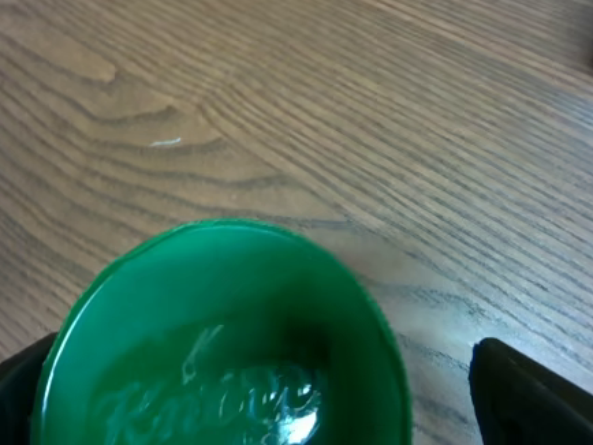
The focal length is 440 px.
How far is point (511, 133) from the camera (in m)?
0.170
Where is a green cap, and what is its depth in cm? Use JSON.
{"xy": [224, 347], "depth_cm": 7.9}
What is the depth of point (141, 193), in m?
0.186
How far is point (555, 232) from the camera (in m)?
0.155
